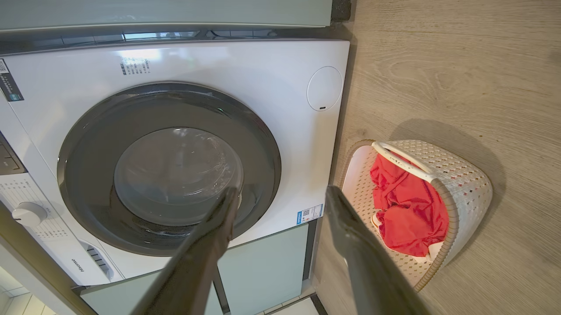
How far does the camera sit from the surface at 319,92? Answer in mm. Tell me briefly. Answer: 577 millimeters from the camera.
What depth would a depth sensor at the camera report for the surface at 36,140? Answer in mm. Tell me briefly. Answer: Looks like 396 millimeters.
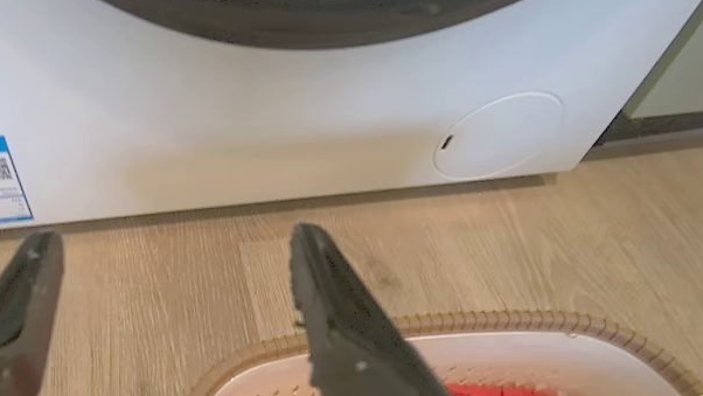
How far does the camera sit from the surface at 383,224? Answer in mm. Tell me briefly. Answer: 591 millimeters from the camera.
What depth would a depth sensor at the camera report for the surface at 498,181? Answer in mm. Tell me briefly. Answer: Looks like 657 millimeters.
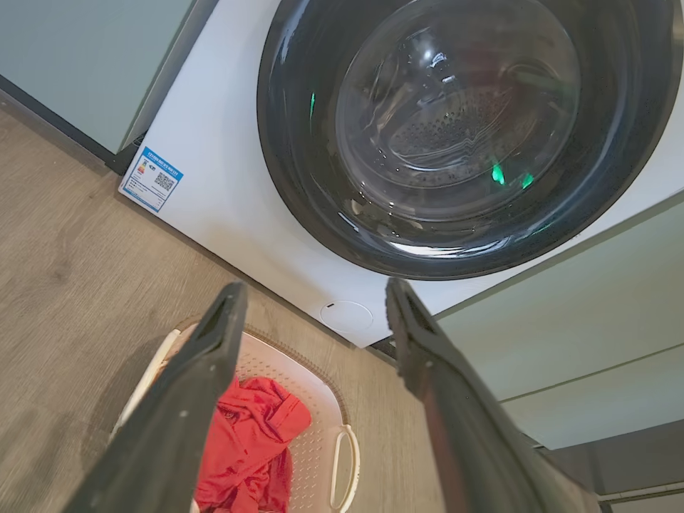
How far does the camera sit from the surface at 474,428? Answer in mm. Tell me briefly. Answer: 66 millimeters from the camera.
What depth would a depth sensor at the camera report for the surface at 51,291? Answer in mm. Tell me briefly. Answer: Looks like 464 millimeters.
